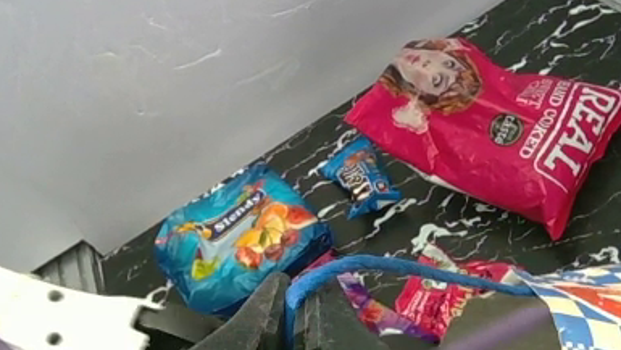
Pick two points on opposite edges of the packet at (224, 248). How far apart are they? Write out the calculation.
True size ≈ 16.2 cm
Opposite edges: (172, 280), (303, 201)
Size in the image = √((303 − 172)² + (280 − 201)²) = 153 px
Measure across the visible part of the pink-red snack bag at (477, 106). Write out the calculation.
True size ≈ 21.4 cm
Opposite edges: (392, 63), (591, 163)
Size in the image = √((591 − 392)² + (163 − 63)²) = 223 px
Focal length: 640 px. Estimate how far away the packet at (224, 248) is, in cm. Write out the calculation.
Distance from the camera = focal length × true size ÷ size in the image = 640 × 16.2 ÷ 153 = 67.8 cm
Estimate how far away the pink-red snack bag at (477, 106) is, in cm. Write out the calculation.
Distance from the camera = focal length × true size ÷ size in the image = 640 × 21.4 ÷ 223 = 61.4 cm
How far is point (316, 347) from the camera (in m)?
0.099
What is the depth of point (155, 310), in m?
0.295
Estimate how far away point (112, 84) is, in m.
0.724
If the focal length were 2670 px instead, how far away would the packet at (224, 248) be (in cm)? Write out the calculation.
Distance from the camera = focal length × true size ÷ size in the image = 2670 × 16.2 ÷ 153 = 282.7 cm
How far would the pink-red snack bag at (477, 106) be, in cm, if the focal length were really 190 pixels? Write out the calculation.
Distance from the camera = focal length × true size ÷ size in the image = 190 × 21.4 ÷ 223 = 18.2 cm
